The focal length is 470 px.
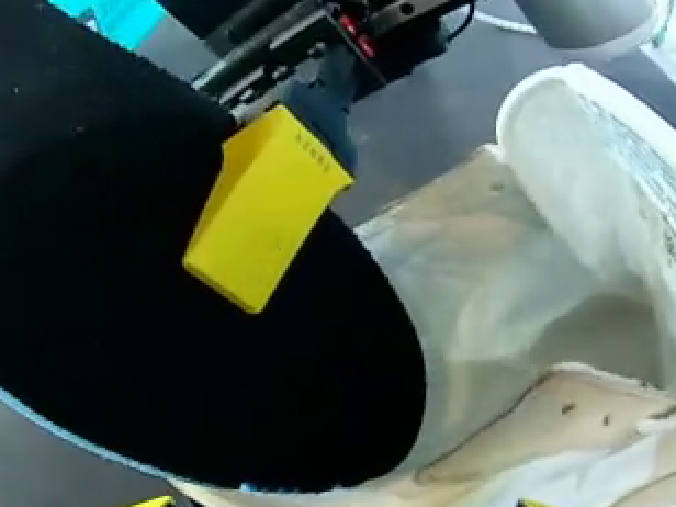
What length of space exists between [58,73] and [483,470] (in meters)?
0.125

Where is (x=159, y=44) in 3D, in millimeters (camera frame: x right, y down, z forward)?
(-228, -278, 531)

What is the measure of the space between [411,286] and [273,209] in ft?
0.226

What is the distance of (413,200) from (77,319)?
0.099 meters

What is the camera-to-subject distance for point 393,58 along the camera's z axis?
5.76 inches

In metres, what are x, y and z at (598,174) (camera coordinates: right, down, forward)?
(0.062, -0.021, 0.098)

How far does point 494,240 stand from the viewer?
0.459 ft

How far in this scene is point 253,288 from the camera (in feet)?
0.315

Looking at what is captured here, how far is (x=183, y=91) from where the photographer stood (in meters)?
0.098

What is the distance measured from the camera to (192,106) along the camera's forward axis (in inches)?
3.92

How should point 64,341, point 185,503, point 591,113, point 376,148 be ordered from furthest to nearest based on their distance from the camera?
point 376,148, point 185,503, point 591,113, point 64,341

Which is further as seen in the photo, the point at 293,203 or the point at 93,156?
the point at 293,203

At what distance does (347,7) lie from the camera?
138 mm

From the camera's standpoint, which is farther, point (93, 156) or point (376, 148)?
point (376, 148)

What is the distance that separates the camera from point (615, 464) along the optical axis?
0.388 feet

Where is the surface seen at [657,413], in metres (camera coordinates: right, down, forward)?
(0.080, 0.037, 0.091)

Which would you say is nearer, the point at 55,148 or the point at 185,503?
the point at 55,148

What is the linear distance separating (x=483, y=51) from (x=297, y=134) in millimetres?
408

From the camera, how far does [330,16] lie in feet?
0.426

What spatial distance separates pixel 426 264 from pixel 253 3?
114 mm

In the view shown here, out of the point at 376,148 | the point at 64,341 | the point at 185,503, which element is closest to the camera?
the point at 64,341

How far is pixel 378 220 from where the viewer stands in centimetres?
14.3

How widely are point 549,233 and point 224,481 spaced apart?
4.55 inches
